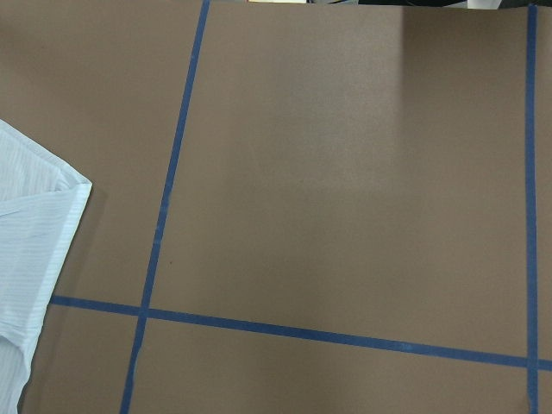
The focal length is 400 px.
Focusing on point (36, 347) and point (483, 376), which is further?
point (36, 347)

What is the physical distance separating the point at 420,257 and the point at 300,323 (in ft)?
0.47

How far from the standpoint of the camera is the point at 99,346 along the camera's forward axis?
433mm

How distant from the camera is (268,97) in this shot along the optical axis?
19.04 inches

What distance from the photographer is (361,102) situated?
18.49 inches

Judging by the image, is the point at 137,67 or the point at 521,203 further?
the point at 137,67

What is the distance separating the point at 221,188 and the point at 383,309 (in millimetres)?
222

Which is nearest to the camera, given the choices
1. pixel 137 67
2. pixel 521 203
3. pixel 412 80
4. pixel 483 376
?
pixel 483 376

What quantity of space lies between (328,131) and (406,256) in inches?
6.54

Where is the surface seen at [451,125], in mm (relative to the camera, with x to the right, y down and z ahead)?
(197, -91, 451)

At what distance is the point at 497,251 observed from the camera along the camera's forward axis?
414 millimetres

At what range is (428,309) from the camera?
40.8 centimetres

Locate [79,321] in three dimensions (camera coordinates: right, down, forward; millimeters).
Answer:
(-219, 128, 443)

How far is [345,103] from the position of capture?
0.47 m

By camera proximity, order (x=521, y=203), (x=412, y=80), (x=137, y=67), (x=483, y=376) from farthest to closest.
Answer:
(x=137, y=67), (x=412, y=80), (x=521, y=203), (x=483, y=376)

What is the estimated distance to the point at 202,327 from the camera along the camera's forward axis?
42.7cm

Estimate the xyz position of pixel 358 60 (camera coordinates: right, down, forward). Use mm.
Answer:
(98, -175, 483)

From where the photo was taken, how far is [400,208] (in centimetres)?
43.5

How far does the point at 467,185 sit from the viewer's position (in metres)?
0.43

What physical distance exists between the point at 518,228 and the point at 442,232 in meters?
0.08

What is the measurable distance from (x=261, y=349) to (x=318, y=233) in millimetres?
137

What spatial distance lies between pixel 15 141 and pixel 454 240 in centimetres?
54.2

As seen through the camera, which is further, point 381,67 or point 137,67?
point 137,67
